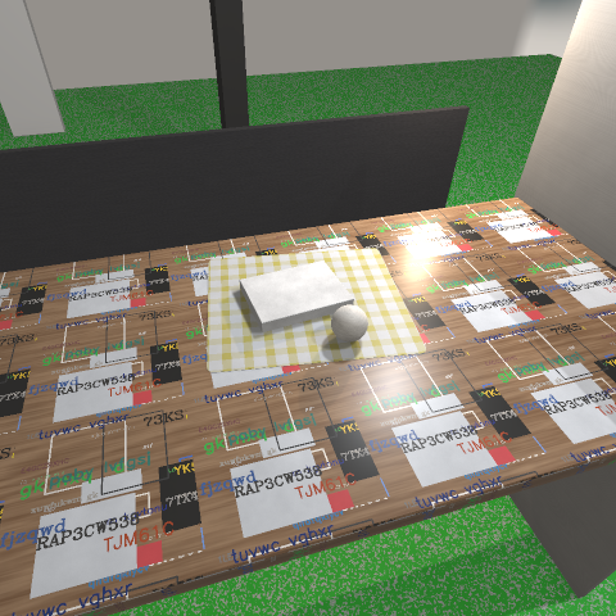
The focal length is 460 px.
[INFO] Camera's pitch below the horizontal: 41°
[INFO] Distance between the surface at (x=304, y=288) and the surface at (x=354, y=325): 6 inches
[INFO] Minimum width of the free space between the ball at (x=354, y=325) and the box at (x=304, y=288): 1 inch
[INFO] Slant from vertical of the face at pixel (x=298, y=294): 90°
